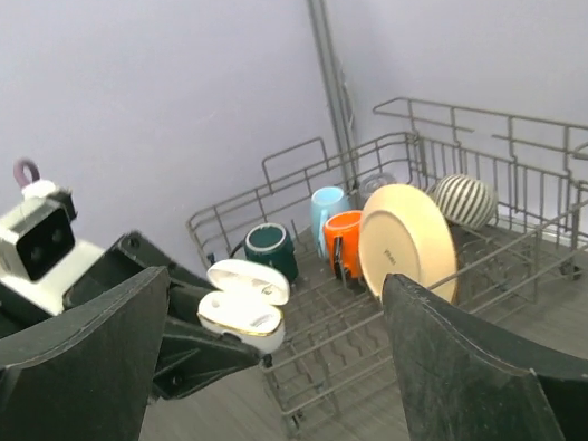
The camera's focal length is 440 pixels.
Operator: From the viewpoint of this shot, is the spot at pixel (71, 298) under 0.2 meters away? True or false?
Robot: False
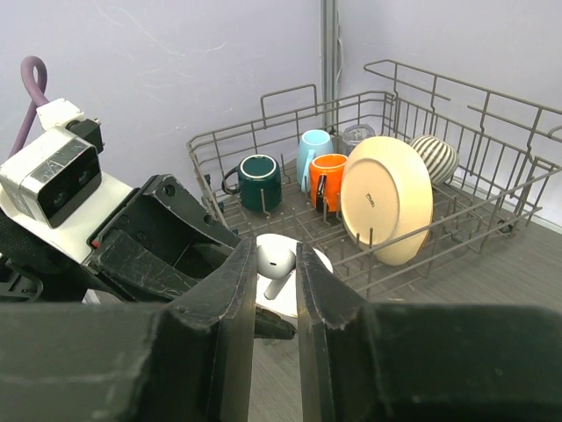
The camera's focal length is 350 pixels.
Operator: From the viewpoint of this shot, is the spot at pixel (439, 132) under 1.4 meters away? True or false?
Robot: True
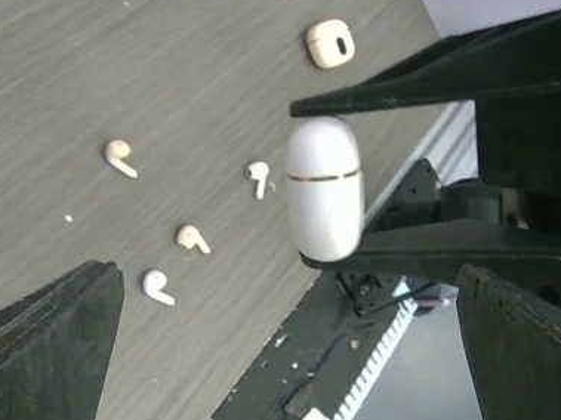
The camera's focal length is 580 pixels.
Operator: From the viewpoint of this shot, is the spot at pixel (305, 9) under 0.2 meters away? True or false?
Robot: False
